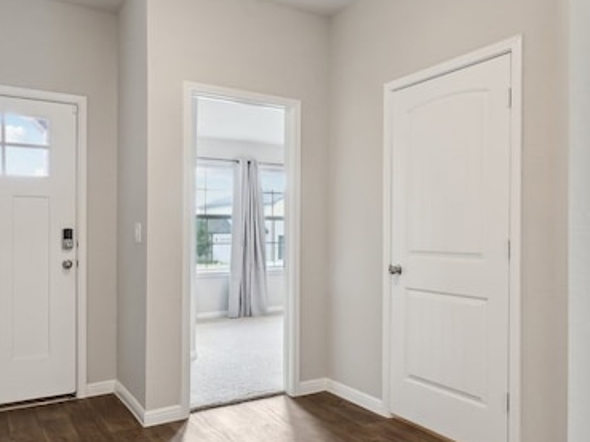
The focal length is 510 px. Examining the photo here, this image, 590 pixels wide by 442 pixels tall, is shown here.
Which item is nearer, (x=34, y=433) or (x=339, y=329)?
(x=34, y=433)

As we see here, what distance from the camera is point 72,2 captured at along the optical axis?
11.1 ft

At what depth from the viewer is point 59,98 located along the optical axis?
3.33m

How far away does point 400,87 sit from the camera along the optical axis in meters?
3.06

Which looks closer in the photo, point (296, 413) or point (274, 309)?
point (296, 413)

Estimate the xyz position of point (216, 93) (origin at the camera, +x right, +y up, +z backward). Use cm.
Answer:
(-50, 80, -319)

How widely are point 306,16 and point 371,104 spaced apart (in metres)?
0.86

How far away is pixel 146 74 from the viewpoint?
2974mm

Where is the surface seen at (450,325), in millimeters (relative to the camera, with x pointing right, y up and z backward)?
(828, -566, -2748)

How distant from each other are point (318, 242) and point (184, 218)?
103 centimetres

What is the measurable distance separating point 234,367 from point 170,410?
4.00 ft

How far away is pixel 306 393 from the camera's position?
3508 mm

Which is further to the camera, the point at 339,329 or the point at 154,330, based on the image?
the point at 339,329

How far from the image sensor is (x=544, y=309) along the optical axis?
2.29m

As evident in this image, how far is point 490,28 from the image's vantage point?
2549 millimetres

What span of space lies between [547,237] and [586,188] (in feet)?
1.09

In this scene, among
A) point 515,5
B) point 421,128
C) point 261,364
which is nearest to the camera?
point 515,5

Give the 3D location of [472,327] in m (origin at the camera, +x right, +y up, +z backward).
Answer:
(0.91, -0.55, -2.63)

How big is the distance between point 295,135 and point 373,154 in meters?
0.58

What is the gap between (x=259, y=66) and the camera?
3.36m

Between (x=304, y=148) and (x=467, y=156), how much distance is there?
1222 millimetres

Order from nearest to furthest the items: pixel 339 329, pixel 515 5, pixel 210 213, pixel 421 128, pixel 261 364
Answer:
pixel 515 5
pixel 421 128
pixel 339 329
pixel 261 364
pixel 210 213

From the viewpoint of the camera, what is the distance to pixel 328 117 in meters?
3.67
